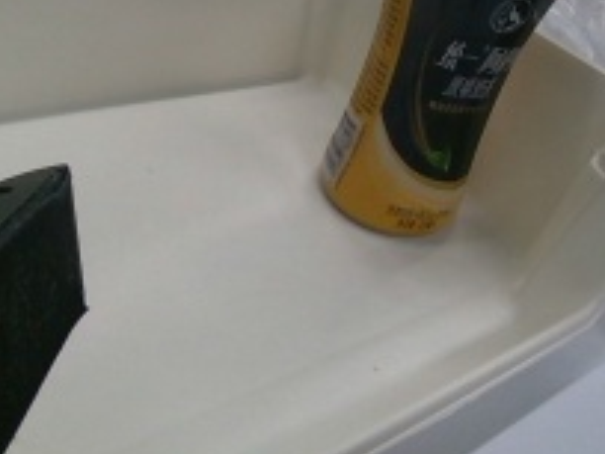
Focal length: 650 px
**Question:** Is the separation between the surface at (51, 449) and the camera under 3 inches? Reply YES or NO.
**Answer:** NO.

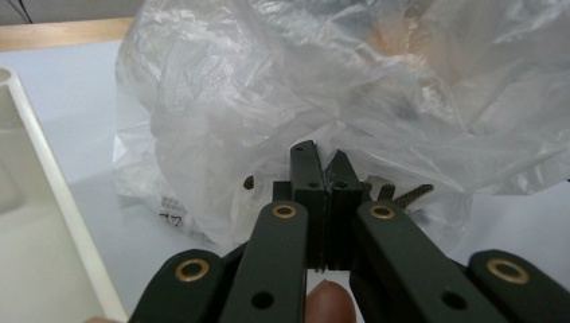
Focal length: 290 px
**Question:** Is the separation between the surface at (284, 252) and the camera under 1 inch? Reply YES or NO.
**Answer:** NO.

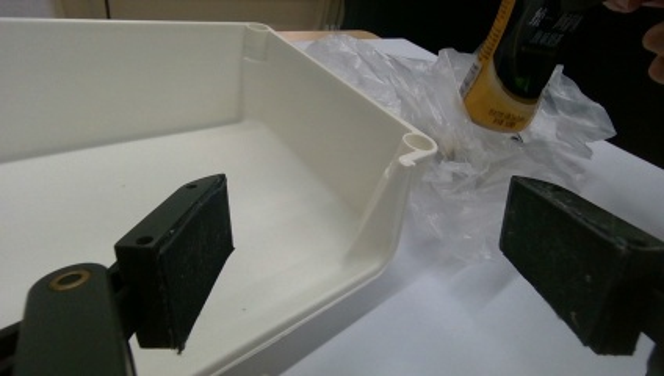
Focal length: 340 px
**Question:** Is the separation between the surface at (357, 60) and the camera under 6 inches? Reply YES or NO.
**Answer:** NO.

